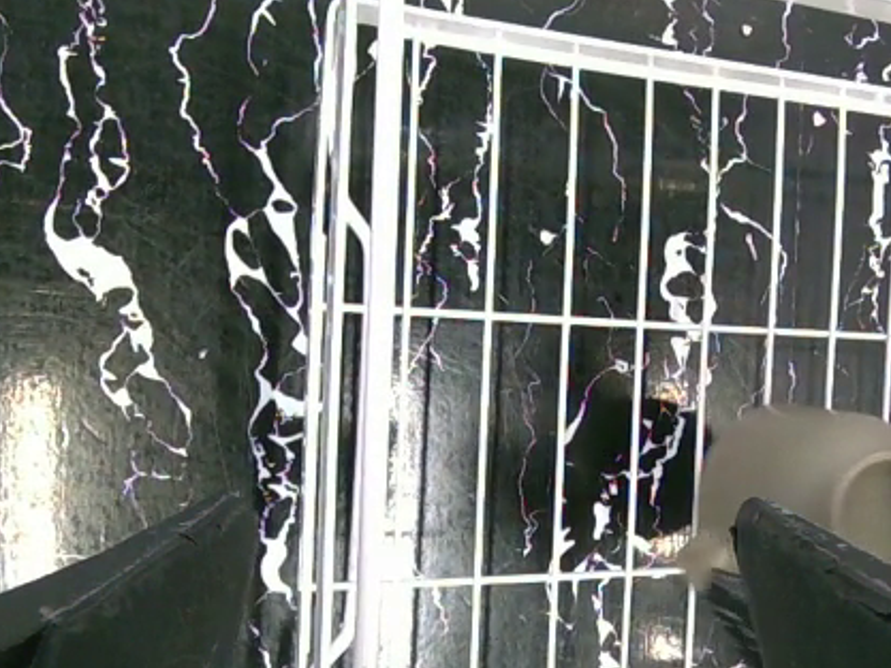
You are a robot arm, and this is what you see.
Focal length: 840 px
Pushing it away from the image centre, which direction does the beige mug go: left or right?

right

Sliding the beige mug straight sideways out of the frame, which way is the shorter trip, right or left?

right

